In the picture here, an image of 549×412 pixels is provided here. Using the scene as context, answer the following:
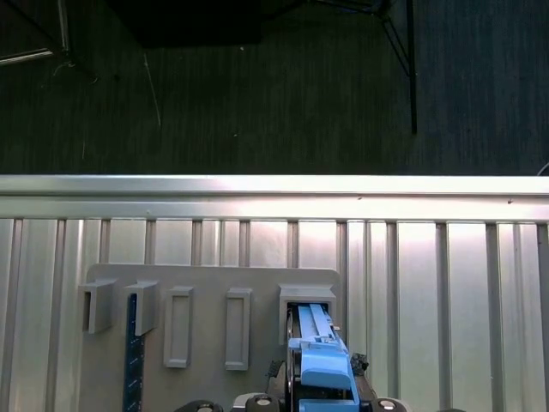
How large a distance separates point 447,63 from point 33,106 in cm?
139.8

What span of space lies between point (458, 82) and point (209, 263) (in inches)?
44.77

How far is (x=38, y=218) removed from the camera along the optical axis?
0.937 feet

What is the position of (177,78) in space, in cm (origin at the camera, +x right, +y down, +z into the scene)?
(-32.5, -43.8, 112.6)

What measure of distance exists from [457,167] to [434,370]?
954 mm

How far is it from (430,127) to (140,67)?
38.43 inches

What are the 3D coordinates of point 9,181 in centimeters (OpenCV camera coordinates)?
(-22.7, -2.4, 28.7)

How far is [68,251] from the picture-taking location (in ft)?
0.921

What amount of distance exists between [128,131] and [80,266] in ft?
3.121

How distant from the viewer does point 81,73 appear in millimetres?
1097

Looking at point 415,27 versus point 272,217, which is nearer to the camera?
point 272,217

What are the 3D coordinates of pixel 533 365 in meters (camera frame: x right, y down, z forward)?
(0.199, 0.119, 0.258)

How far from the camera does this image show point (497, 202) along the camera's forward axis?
271mm

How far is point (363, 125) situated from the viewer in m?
1.084

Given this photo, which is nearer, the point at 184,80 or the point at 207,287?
the point at 207,287

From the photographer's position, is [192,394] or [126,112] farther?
[126,112]

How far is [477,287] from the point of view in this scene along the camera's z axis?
0.870 ft

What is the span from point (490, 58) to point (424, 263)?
3.760ft

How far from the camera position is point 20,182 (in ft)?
0.942

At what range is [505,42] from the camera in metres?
1.100

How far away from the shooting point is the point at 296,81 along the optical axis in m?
1.107
